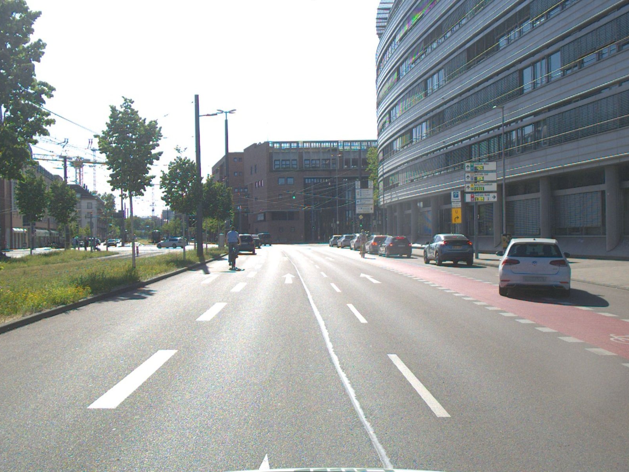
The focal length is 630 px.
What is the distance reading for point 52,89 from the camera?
41.5 feet

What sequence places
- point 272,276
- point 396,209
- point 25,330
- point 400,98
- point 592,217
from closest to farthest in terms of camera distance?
point 25,330
point 272,276
point 592,217
point 400,98
point 396,209

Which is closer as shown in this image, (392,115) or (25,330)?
(25,330)

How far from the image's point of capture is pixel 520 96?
123 feet

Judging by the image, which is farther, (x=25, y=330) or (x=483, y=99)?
(x=483, y=99)

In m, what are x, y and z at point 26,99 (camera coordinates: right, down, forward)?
(-5.48, -2.48, 12.02)

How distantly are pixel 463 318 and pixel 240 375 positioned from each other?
609 cm

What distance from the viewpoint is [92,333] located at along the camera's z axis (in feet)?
33.2

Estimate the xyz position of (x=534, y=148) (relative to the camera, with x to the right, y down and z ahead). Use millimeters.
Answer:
(12489, -4695, 36006)

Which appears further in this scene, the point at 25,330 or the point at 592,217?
the point at 592,217

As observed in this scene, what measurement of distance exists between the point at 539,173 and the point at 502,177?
15.0ft

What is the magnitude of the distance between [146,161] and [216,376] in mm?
17827

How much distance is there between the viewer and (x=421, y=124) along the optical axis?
182ft

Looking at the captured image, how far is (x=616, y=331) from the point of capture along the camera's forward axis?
10.3 m

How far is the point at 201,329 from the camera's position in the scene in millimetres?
10411

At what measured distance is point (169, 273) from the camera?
892 inches

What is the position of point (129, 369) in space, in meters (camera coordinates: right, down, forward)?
(-2.14, 1.47, 7.36)

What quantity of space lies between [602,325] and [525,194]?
29995 mm

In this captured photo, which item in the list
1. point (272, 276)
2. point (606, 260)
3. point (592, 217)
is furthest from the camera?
point (592, 217)

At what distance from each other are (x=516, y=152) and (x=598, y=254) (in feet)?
30.9

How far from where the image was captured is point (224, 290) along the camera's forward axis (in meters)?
17.6

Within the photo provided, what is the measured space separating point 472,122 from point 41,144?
36055 mm

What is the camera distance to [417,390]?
6432 mm
